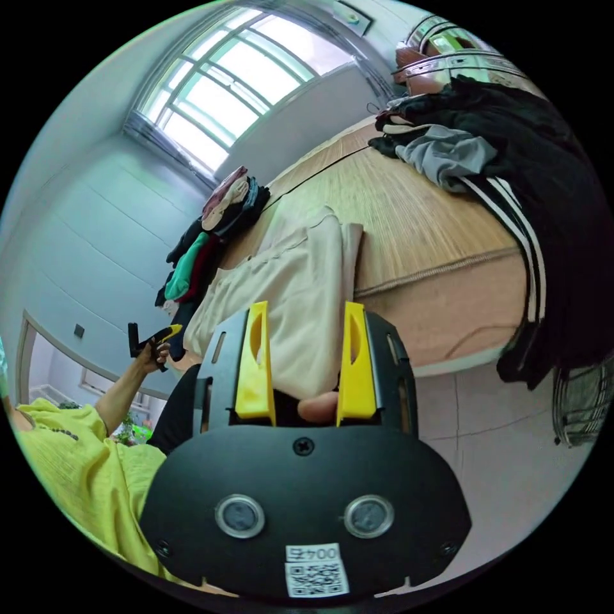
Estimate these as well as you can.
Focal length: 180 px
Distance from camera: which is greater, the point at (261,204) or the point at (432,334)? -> point at (261,204)
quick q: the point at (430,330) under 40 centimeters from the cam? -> Yes.
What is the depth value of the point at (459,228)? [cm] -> 16.7
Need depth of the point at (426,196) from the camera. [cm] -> 22.8
